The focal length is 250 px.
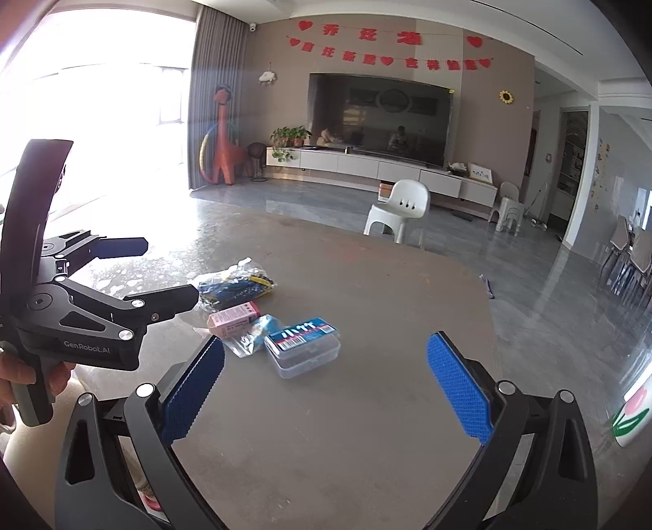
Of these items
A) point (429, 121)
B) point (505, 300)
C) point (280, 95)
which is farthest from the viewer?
point (280, 95)

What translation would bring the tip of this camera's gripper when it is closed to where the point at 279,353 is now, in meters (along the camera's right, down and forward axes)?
(-0.051, 0.056, 0.130)

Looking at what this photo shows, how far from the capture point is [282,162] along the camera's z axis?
9.350 ft

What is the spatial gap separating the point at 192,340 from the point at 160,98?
4.246 meters

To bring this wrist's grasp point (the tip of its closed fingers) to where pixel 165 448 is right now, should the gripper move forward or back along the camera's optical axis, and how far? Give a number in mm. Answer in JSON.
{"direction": "back", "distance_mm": 86}

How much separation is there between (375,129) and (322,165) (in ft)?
2.432

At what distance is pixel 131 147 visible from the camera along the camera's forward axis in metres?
2.478

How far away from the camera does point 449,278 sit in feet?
1.687

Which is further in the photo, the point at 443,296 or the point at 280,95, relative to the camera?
the point at 280,95

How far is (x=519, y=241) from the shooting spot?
206.1 cm

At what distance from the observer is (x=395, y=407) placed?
0.827 ft

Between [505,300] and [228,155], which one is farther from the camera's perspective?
[228,155]

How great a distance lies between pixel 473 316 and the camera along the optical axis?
0.403 metres

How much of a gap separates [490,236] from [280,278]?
2.366 metres

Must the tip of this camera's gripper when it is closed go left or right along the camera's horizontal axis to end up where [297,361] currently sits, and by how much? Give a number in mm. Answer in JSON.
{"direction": "left", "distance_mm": 32}

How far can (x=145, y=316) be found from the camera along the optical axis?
10.5cm

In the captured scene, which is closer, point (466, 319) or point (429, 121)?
point (466, 319)

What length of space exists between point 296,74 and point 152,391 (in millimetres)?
3422

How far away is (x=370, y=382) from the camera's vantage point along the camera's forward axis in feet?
0.929

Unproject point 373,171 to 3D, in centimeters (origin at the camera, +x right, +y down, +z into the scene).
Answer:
(52.8, -105.7, 257.1)

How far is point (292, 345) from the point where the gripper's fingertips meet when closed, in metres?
0.150

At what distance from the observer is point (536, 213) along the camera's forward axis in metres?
3.106

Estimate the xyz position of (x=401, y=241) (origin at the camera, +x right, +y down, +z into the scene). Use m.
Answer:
(0.444, -0.156, 1.407)

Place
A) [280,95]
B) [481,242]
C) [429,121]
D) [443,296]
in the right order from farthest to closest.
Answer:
[280,95] > [429,121] > [481,242] > [443,296]

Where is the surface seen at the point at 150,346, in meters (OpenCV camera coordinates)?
(-0.247, 0.111, 0.279)

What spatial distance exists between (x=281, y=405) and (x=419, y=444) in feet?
0.523

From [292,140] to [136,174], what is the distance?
243.3cm
